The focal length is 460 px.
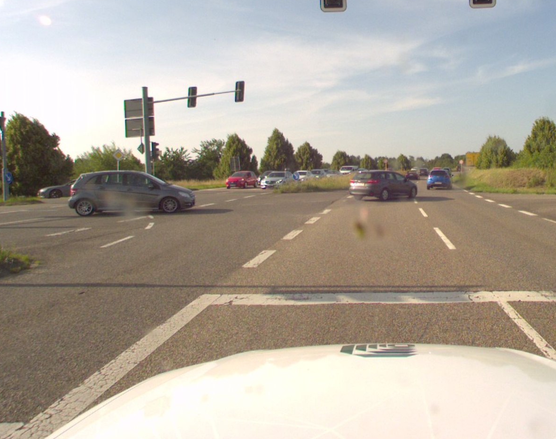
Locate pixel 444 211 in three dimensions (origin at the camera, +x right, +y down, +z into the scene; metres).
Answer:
(6.14, -0.27, 15.90)

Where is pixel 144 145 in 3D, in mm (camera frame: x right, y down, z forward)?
(-8746, -5160, 33559)

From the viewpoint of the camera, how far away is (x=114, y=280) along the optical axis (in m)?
7.26

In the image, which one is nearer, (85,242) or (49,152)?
(85,242)

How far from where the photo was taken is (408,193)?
74.5ft

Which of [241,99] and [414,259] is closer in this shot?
[414,259]

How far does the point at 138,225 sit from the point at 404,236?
26.6 ft

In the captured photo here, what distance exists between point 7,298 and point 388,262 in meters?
5.15

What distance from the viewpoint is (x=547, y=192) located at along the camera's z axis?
79.9 ft

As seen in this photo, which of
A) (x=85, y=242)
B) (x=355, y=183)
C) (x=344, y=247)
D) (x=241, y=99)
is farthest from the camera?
(x=241, y=99)

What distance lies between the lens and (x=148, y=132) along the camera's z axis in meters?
33.9

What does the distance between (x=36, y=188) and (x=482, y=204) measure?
1621 inches

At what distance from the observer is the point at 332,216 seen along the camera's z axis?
594 inches

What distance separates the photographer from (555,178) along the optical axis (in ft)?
91.2

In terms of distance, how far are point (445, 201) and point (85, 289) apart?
17.4m

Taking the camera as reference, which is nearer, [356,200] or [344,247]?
[344,247]

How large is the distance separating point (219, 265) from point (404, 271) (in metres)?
3.01

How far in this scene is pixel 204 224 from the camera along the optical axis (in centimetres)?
1415

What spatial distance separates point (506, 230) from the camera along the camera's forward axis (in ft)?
34.4

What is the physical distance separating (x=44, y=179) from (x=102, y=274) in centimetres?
4275

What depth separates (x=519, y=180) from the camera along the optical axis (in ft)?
99.1

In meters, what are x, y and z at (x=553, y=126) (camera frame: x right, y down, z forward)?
(27.83, -9.09, 40.98)

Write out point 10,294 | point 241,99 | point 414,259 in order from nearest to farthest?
point 10,294, point 414,259, point 241,99
